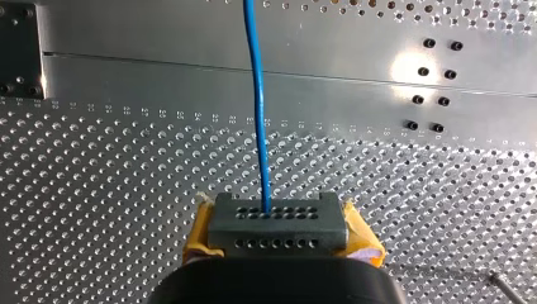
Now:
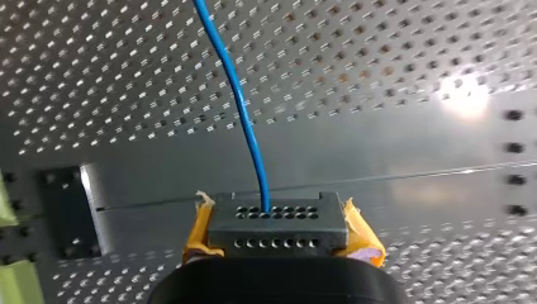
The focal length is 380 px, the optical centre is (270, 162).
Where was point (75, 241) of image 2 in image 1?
[17, 79]
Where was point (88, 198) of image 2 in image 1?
[38, 39]
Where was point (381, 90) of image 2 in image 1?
out of view
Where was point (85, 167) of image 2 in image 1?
[39, 8]
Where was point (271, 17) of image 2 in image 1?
out of view
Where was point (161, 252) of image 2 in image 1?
[101, 106]
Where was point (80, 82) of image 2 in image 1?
out of view
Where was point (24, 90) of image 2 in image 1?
out of view
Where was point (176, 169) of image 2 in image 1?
[130, 28]
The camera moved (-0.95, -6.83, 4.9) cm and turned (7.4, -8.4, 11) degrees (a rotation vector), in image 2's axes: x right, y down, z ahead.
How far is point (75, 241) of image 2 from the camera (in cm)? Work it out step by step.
Same point in image 1: (17, 79)
Lens distortion: small
With the camera's turn undone = (17, 79) rotated by (-7.4, 8.4, -11) degrees = (87, 174)
Disparity in y = 174 - 241 = -67 px
Pixels from centre = 174 - 162 = 12 px
Depth = (focal length * move down - pixels from centre * move ahead) / disparity = (380 * (-6.83) - 12 * 4.9) / (-67) = (-2595.4 - 58.8) / (-67) = -2654.2 / (-67) = 39.6 cm
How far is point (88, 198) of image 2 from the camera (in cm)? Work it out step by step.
Same point in image 1: (38, 39)
Lens distortion: small
With the camera's turn undone = (38, 39) rotated by (-7.4, 8.4, -11) degrees = (101, 135)
Disparity in y = 135 - 198 = -63 px
Pixels from centre = 135 - 162 = -27 px
Depth = (focal length * move down - pixels from centre * move ahead) / disparity = (380 * (-6.83) - (-27) * 4.9) / (-63) = (-2595.4 - (-132.3)) / (-63) = -2463.1 / (-63) = 39.1 cm
